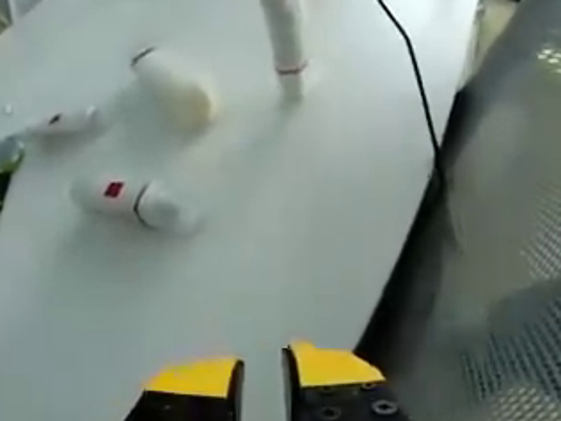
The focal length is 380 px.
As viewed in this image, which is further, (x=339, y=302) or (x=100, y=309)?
(x=100, y=309)

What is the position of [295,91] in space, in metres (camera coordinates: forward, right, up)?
(0.332, 0.014, 0.108)

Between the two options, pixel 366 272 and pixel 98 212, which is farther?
pixel 98 212

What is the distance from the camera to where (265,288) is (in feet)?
0.79

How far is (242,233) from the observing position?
26.8 centimetres

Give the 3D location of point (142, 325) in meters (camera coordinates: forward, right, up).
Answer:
(0.238, -0.093, -0.081)

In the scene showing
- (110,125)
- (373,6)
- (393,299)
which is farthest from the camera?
(373,6)

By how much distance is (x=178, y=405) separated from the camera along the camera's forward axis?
0.08 metres

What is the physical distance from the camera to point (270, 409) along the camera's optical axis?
0.20 meters

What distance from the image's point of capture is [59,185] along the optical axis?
1.099ft

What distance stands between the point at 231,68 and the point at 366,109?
0.16 metres

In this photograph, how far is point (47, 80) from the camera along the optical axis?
0.49m

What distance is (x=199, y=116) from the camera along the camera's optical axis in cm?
33.3

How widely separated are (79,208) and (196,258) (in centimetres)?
13.8

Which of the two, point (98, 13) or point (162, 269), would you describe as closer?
point (162, 269)

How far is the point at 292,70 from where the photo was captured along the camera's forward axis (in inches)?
12.17

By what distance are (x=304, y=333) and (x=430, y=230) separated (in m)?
0.11

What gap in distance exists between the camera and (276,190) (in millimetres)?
284

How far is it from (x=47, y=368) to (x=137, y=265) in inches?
4.41

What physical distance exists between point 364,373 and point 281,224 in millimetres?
178

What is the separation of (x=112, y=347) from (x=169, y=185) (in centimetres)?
14.1

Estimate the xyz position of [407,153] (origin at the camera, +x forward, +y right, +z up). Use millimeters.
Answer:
(282, 100, 43)

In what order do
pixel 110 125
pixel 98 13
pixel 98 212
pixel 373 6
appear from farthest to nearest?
1. pixel 98 13
2. pixel 373 6
3. pixel 110 125
4. pixel 98 212
